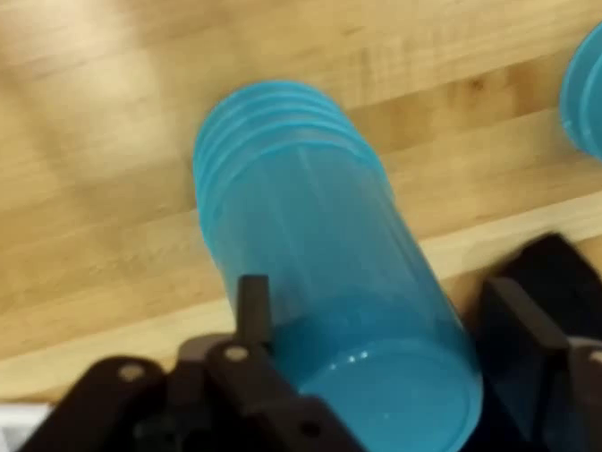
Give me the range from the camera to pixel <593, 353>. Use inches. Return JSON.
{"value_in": 5.0}
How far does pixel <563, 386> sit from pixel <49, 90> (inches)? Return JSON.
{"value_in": 9.0}
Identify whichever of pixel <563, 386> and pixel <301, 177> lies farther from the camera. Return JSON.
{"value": "pixel <301, 177>"}
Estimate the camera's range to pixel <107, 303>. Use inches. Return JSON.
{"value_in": 12.6}
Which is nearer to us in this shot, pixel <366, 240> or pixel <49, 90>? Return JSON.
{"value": "pixel <366, 240>"}
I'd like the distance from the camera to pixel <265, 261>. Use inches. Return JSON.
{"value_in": 7.1}
